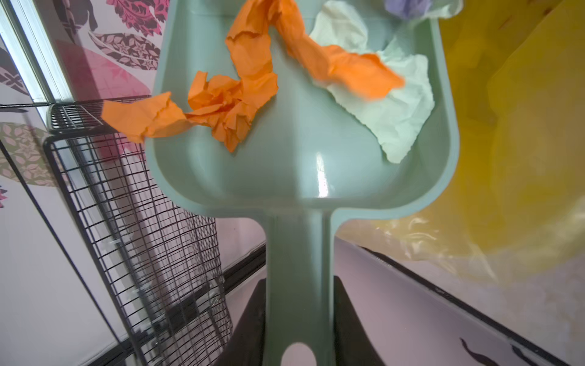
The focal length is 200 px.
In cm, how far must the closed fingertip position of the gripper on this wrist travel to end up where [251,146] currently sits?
8.0

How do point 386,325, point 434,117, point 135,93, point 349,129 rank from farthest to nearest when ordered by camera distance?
point 386,325 → point 135,93 → point 349,129 → point 434,117

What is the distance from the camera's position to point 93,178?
0.796ft

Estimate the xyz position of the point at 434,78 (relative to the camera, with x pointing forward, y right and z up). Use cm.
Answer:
(10.3, 7.1, 4.6)

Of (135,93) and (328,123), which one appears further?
(135,93)

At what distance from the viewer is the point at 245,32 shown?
0.405 ft

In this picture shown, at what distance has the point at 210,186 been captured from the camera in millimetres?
119

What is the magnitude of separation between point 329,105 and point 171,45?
0.095 metres

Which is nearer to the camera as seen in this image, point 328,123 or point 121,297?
point 328,123

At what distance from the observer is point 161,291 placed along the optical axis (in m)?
0.350

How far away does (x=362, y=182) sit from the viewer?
120 mm

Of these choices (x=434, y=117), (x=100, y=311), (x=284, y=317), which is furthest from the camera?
(x=100, y=311)

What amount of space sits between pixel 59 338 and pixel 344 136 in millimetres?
454

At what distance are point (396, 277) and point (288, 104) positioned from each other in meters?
0.519

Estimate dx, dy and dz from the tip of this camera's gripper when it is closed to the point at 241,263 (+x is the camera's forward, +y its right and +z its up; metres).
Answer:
(0.382, -0.124, -0.142)

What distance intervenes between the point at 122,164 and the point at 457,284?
567mm

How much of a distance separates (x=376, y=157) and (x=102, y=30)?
33.5 cm

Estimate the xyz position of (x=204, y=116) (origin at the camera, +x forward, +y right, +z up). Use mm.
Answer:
(107, -47, 29)

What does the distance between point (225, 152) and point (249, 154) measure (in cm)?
1.4

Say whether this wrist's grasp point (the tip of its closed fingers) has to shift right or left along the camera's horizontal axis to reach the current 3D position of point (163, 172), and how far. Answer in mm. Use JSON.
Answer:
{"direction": "left", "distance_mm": 58}

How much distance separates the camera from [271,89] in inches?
4.84

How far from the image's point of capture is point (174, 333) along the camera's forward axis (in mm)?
360

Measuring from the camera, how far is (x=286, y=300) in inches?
2.94

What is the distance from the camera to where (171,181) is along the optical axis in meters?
0.091

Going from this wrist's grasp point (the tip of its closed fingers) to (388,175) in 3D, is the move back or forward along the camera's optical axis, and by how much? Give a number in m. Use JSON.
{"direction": "forward", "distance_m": 0.023}

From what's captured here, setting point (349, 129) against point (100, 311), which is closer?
point (349, 129)

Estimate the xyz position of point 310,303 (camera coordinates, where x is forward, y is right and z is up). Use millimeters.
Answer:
(75, 6, -44)
